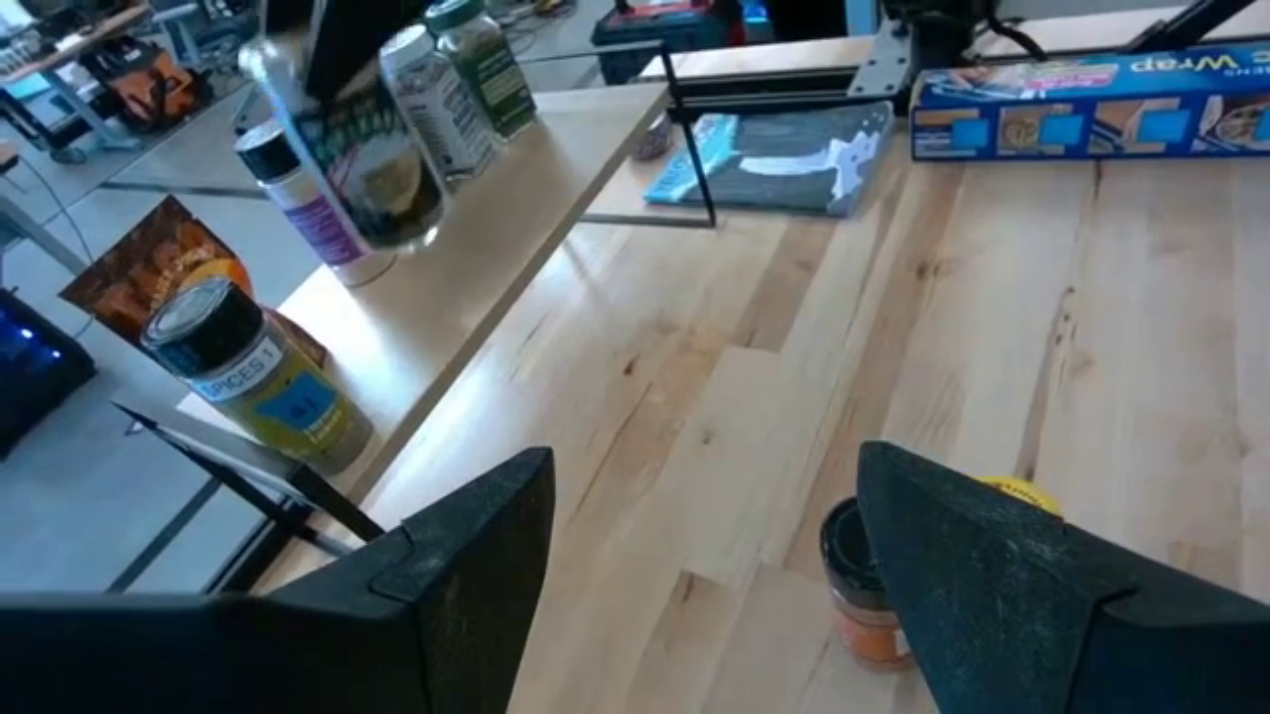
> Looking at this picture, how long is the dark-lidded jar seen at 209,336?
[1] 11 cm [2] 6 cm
1
